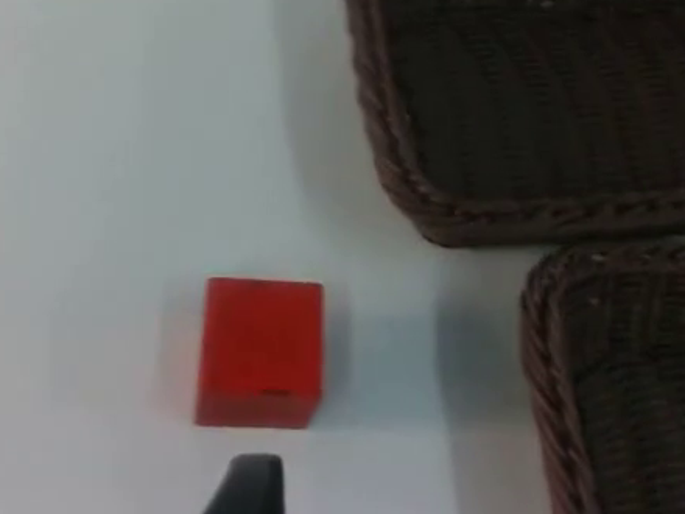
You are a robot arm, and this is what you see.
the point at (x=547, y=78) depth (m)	0.507
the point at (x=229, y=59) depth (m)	0.499
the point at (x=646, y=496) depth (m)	0.415
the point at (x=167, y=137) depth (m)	0.470
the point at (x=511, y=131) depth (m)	0.487
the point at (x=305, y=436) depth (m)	0.413
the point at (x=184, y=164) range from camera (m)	0.465
